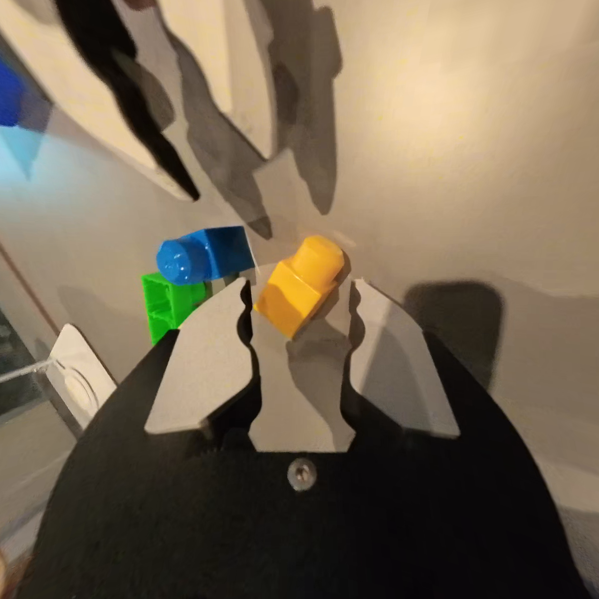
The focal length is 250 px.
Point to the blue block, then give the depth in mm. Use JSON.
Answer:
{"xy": [207, 256], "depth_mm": 155}

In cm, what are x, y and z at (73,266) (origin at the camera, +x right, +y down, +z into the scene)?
(-27.9, -4.0, 31.0)

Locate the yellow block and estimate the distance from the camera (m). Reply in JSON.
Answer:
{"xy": [299, 285], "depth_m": 0.142}

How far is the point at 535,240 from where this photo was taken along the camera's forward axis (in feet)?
0.380

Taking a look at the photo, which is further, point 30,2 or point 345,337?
point 345,337

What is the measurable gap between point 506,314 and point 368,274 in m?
0.073

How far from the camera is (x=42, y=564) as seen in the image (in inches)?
1.64

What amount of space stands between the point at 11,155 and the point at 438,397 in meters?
0.480

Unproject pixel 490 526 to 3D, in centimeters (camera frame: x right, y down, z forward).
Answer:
(3.3, 3.9, 4.3)

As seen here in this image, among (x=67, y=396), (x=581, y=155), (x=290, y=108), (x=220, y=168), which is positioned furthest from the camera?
(x=67, y=396)

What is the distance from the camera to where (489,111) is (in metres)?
0.109

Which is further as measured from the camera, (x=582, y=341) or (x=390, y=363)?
(x=582, y=341)

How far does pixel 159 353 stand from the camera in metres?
0.081

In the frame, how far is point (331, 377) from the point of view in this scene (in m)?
0.191

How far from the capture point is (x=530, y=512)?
0.048 m

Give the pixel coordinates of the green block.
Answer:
[165, 304]

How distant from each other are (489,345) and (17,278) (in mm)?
611

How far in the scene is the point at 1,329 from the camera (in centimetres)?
226.7

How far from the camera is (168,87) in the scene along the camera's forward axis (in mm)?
176

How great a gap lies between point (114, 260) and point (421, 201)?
0.295 metres
